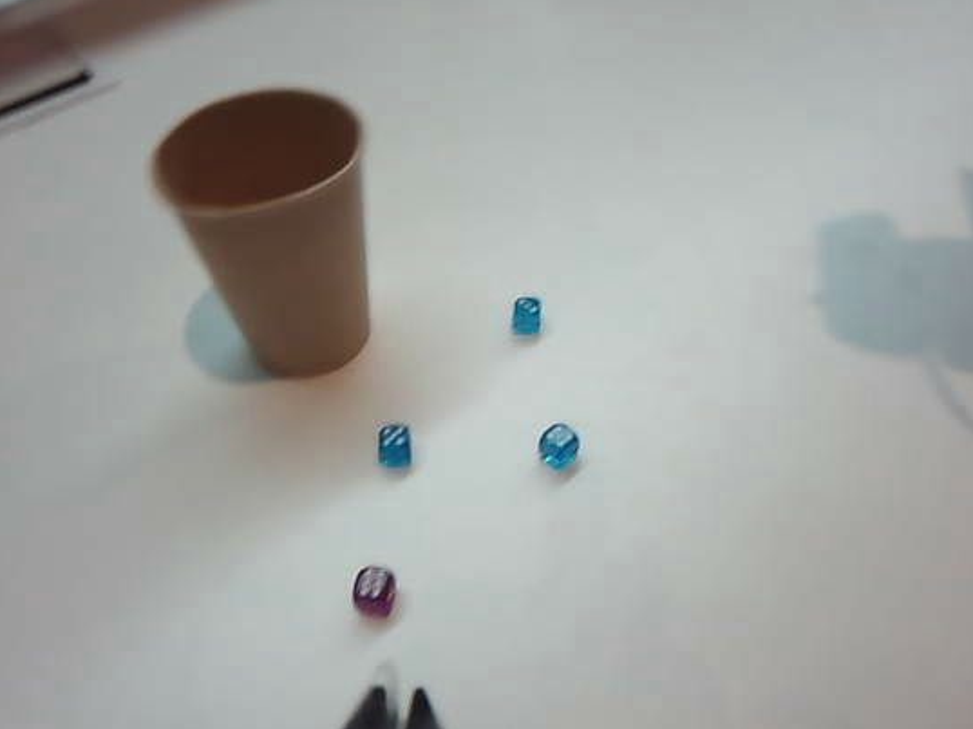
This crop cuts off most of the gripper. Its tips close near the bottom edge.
Euclidean distance to the tiny purple die seen at (373, 594) from fingertips: 6.9 inches
lateral correction for the blue dice seen at (393, 435): left
required lateral move for the cup seen at (261, 172): left
depth of the cup seen at (261, 172): 13.0 inches
